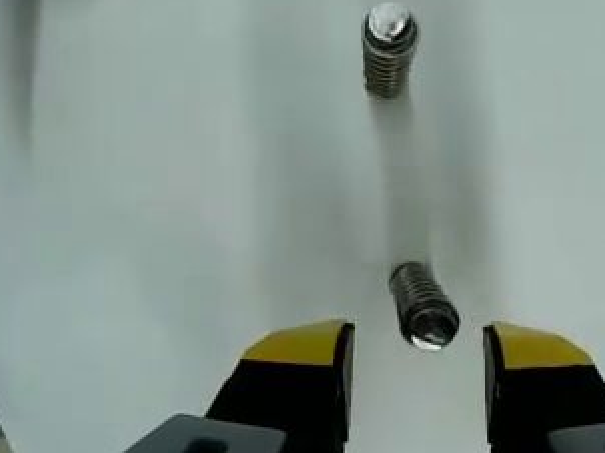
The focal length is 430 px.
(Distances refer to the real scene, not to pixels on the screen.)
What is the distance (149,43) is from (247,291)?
0.365ft

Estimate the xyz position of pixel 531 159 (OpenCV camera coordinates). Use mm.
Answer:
(87, -24, 143)

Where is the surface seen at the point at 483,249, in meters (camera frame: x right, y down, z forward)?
(0.067, 0.010, 0.149)

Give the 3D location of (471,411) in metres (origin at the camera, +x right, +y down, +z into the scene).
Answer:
(0.064, 0.081, 0.156)

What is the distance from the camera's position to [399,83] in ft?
0.44

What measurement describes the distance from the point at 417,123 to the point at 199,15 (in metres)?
0.10

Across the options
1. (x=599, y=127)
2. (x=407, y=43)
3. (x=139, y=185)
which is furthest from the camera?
(x=139, y=185)

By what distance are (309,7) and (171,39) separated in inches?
2.42

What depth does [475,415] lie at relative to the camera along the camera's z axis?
0.16 metres

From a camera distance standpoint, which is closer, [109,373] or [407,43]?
[407,43]

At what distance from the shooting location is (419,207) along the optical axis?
0.498 ft

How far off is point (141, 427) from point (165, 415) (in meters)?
0.02

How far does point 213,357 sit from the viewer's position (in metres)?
0.17

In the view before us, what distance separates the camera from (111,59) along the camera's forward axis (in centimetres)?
16.9

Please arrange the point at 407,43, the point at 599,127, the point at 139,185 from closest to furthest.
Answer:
1. the point at 407,43
2. the point at 599,127
3. the point at 139,185

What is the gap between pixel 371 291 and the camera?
158 mm

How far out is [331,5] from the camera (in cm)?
15.0

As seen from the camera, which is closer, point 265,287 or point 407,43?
point 407,43

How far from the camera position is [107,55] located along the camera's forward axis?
16.9 centimetres

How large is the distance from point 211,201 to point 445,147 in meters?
0.09

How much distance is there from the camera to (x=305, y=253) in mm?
160

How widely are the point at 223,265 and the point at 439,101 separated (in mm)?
105

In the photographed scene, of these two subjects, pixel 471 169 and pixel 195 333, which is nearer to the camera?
pixel 471 169
